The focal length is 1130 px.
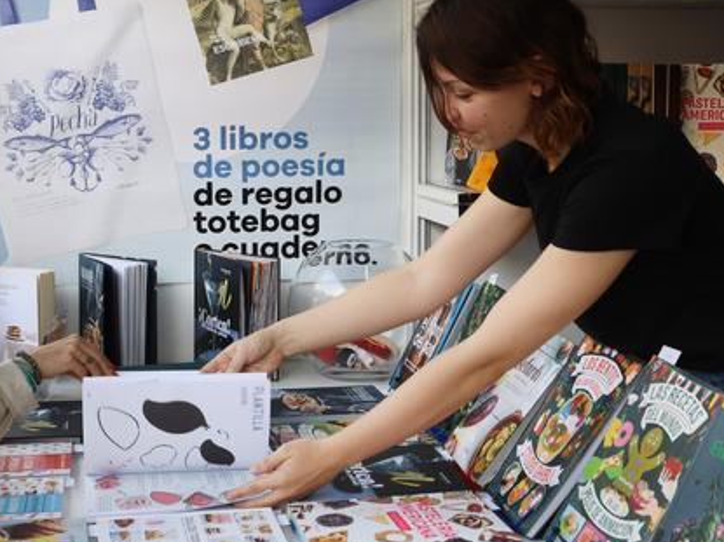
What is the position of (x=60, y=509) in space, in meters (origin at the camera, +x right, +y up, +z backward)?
(-0.49, -0.39, -1.80)

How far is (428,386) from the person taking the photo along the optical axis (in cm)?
165

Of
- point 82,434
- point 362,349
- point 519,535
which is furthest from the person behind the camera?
point 362,349

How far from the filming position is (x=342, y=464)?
5.52ft

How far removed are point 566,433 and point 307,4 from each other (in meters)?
1.75

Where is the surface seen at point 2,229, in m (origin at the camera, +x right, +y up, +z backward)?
(-0.99, 0.12, -3.05)

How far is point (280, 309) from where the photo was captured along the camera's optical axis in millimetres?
3075

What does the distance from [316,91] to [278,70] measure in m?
0.12

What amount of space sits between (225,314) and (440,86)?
53.5 inches

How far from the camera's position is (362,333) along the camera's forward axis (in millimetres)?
2324

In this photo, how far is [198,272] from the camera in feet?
10.1

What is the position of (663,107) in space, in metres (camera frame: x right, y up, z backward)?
(0.80, 0.43, -3.06)

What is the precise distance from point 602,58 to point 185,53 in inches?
46.7

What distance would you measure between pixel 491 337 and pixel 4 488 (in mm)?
892

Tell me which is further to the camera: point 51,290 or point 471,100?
point 51,290

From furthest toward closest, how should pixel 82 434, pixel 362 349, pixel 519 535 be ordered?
1. pixel 362 349
2. pixel 82 434
3. pixel 519 535

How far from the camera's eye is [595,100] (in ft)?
5.84

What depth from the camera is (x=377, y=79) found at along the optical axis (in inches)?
126

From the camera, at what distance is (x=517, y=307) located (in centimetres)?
163

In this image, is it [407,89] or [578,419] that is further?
[407,89]

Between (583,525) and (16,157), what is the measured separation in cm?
201

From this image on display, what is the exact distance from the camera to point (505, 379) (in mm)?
2060

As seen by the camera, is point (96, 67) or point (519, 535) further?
point (96, 67)
